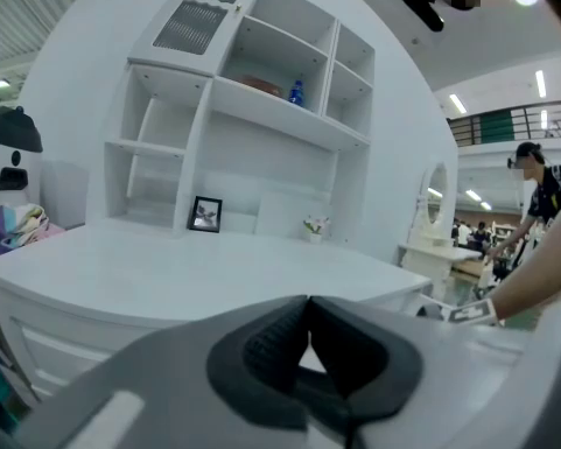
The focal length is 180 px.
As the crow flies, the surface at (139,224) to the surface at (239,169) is 18.5 inches.
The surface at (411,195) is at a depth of 47.7 inches.
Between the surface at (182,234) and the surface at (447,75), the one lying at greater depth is the surface at (447,75).
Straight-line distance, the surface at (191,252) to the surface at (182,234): 6.3 inches.
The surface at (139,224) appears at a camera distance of 21.0 inches.
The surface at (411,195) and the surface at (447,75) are 205.1 inches apart.
